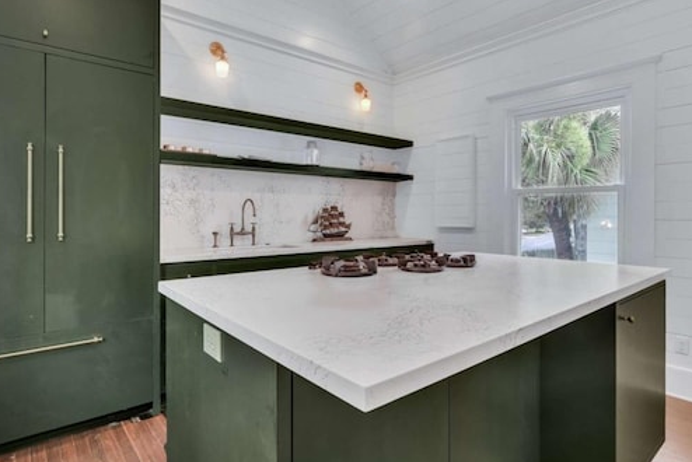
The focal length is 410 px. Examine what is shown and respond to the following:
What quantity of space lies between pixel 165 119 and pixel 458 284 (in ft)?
8.48

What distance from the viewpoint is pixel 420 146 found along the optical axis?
14.2 feet

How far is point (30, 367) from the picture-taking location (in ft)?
7.03

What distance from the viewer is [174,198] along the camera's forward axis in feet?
10.2

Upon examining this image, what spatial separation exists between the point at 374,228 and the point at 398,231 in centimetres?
33

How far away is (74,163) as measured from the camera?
220 centimetres

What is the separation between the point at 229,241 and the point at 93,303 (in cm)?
119

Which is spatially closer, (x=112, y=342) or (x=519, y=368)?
(x=519, y=368)

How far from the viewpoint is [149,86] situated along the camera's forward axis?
7.90 feet

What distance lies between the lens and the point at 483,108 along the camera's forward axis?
146 inches

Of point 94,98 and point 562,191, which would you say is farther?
point 562,191

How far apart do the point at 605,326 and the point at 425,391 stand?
788 mm

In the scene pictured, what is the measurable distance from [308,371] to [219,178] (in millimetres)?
2845

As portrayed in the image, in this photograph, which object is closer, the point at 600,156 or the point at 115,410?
the point at 115,410

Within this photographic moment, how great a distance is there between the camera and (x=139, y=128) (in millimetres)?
2388

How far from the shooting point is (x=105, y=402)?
2354mm

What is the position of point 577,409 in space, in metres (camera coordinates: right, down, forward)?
(0.91, 0.69, 1.58)

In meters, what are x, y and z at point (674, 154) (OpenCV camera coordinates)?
(2.19, -0.51, 2.60)

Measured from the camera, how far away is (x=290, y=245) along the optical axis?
3563 mm

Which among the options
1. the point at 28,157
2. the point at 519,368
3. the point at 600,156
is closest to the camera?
the point at 519,368

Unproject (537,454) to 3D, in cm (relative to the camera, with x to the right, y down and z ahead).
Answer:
(81, 94, 171)

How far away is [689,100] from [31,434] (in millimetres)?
4258

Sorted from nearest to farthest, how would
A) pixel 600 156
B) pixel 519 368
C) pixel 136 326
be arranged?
pixel 519 368 < pixel 136 326 < pixel 600 156
